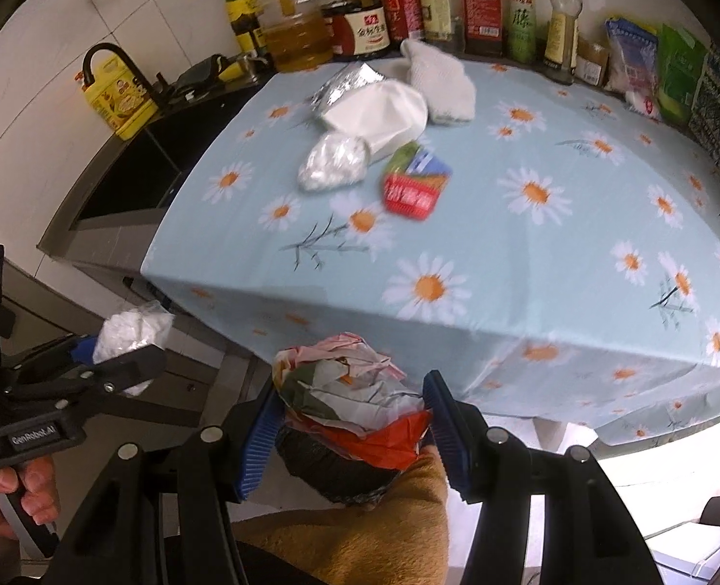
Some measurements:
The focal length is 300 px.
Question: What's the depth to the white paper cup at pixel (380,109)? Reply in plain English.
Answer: Along the camera's viewing axis, the white paper cup at pixel (380,109) is 9.2 inches out.

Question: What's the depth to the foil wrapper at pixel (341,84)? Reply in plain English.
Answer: Along the camera's viewing axis, the foil wrapper at pixel (341,84) is 9.7 inches out.

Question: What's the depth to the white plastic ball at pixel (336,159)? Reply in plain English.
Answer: Along the camera's viewing axis, the white plastic ball at pixel (336,159) is 8.3 inches out.

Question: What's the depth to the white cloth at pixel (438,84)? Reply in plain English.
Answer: Along the camera's viewing axis, the white cloth at pixel (438,84) is 8.6 inches out.

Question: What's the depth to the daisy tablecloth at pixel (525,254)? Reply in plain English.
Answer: Along the camera's viewing axis, the daisy tablecloth at pixel (525,254) is 7.4 inches out.

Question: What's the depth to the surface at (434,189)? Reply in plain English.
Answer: Along the camera's viewing axis, the surface at (434,189) is 8.3 inches out.

